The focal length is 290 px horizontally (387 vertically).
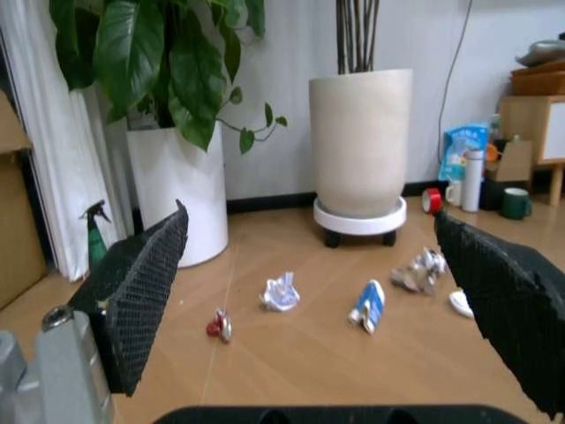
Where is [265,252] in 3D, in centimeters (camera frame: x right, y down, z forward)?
(-5.9, 11.7, 120.2)

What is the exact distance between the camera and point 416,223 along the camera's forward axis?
131.1 centimetres

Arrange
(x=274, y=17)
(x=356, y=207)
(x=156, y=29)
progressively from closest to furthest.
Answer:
1. (x=156, y=29)
2. (x=356, y=207)
3. (x=274, y=17)

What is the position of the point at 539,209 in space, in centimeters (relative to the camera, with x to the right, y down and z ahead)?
(119.3, -1.8, 129.6)

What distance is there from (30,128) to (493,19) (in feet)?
6.86

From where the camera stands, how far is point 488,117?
1516 millimetres

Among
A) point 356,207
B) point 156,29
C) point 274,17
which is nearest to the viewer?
point 156,29

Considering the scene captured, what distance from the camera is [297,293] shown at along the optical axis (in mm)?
904

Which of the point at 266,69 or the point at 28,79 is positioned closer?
the point at 28,79

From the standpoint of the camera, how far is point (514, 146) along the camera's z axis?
4.189 ft

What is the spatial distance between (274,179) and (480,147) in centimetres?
103.6

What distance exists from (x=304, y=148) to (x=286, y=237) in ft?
1.46

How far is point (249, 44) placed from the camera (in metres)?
1.46

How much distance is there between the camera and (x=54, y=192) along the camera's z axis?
1.06 meters

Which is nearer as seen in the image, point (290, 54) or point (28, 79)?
point (28, 79)

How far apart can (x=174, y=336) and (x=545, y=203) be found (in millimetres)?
1688

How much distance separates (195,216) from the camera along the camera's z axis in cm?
112.0

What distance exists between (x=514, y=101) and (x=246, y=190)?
4.563 ft

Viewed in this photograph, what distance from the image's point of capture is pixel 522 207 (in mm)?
1207

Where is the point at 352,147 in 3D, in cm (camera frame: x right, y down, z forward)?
(26.6, -18.4, 103.9)

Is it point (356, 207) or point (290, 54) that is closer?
point (356, 207)

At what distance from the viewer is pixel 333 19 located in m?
1.44

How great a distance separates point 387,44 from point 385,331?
1156 millimetres
